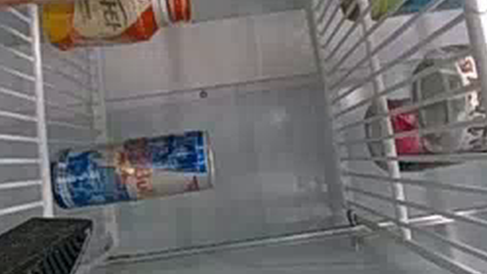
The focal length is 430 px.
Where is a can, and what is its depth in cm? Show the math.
Location: (159, 167)
Endpoints: (53, 181), (212, 159)
Apparent size = sqrt((212 - 53)^2 + (181 - 159)^2) = 161 px
Actual size: about 13.0 cm
Distance from the camera = focal length * actual size / apparent size = 430 * 13.0 / 161 = 34.7 cm
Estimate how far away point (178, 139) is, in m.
0.353
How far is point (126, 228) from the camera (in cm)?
50.0
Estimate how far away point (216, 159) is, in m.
0.515
